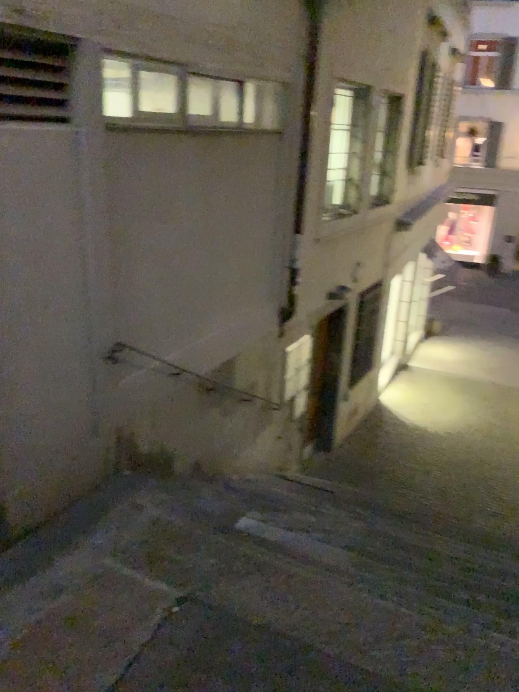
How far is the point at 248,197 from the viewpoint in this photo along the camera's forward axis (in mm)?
4391

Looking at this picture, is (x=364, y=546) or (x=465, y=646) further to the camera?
(x=364, y=546)

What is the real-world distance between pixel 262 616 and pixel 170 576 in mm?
332

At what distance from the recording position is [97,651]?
155cm

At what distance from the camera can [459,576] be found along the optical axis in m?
2.84

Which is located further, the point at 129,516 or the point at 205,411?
the point at 205,411

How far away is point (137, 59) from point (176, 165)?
64 cm

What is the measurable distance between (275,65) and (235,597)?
12.4ft

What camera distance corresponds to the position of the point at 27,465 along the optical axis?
113 inches

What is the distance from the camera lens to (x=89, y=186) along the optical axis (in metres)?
2.89

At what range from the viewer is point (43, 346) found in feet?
9.30

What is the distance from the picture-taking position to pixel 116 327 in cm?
331

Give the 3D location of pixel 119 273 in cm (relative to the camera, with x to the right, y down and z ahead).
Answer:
(-78, -37, 324)

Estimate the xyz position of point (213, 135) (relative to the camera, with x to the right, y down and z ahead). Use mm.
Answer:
(-295, -1334, 3775)

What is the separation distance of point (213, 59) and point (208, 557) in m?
2.92

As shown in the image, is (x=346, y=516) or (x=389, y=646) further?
(x=346, y=516)

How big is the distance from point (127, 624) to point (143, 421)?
211 cm

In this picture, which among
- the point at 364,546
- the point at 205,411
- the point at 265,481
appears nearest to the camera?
the point at 364,546

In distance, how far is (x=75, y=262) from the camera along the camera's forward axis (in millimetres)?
2920

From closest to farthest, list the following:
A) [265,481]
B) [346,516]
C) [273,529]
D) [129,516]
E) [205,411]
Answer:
[129,516] < [273,529] < [346,516] < [205,411] < [265,481]

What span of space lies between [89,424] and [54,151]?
148 centimetres

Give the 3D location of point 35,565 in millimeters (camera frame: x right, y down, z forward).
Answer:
(-1079, 1094, 2779)

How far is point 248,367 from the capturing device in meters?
4.89
